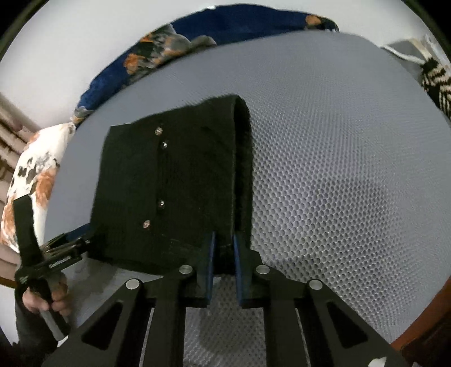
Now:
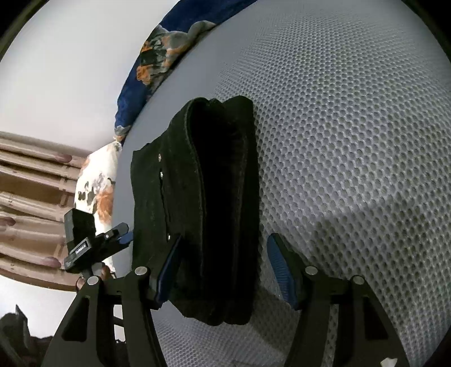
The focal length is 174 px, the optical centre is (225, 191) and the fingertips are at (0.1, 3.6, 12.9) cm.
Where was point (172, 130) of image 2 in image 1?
[209, 107]
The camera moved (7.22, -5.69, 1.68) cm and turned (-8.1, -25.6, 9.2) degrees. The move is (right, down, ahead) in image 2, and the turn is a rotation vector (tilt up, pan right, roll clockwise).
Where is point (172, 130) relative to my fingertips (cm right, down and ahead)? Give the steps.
In image 1: (209, 107)
Lens distortion: small
Corrected for the turn = (209, 107) rotated by (8.1, 25.6, -9.2) degrees = (274, 67)
Disparity in x = 274 - 172 = 102 px
Pixels from centre = 274 - 225 = 49 px
Depth = (focal length * move right - pixels from centre * move ahead) / disparity = (174 * 7.22 - 49 * 1.68) / 102 = (1256.28 - 82.32) / 102 = 1173.96 / 102 = 11.5 cm
Right of the camera: about -3.9 cm
Down from the camera: about -4.4 cm
Offset = (right, down, depth) - fingertips = (-3.9, -4.4, 11.5) - (0.1, 3.6, 12.9) = (-4.0, -8.0, -1.4) cm
Would the fingertips close on that exact spot? no
